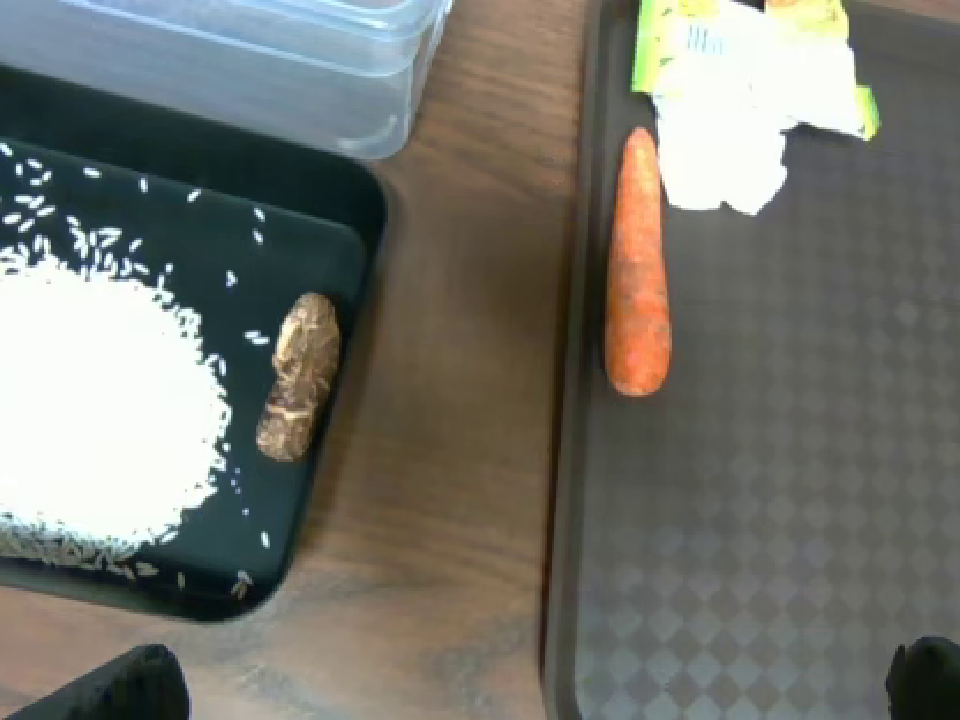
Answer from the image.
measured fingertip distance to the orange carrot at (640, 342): 9.2 in
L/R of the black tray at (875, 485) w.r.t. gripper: right
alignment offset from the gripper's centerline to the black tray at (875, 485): right: 6.2 in, down: 4.4 in
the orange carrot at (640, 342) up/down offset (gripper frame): down: 1.5 in
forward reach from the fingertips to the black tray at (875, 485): 9.0 in
